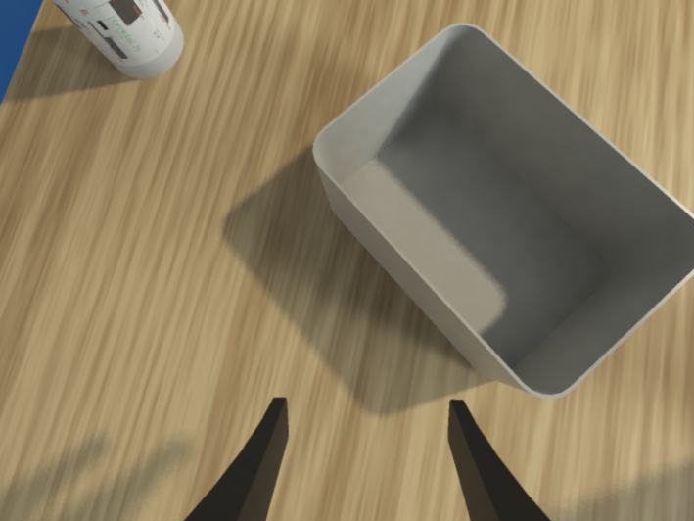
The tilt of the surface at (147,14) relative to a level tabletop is 90 deg.
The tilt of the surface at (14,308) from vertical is 90 deg.
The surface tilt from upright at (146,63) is 1 deg.
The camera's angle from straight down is 12 deg.
